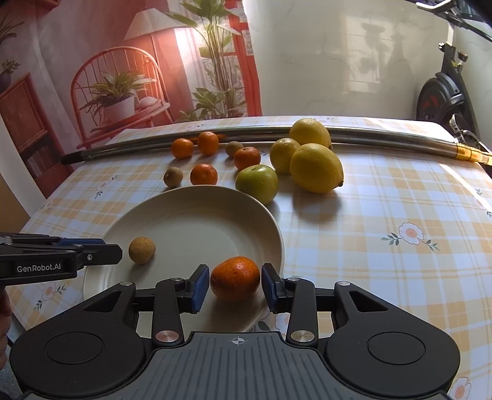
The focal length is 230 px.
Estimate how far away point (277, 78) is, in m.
1.20
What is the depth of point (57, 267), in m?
0.12
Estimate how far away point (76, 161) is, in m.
0.53
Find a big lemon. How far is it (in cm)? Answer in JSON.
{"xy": [282, 150], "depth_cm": 27.8}
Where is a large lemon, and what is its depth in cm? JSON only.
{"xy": [316, 168], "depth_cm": 23.2}
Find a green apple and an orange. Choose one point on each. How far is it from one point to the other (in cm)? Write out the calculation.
Green apple: pixel (258, 181), depth ~ 24.1 cm
Orange: pixel (234, 279), depth ~ 13.3 cm
Offset across the image ~ 7.8 cm
Depth offset = 24.1 - 13.3 = 10.8 cm
Distance = sqrt(offset across the image**2 + depth offset**2) = sqrt(7.8**2 + 10.8**2) = 13.3 cm
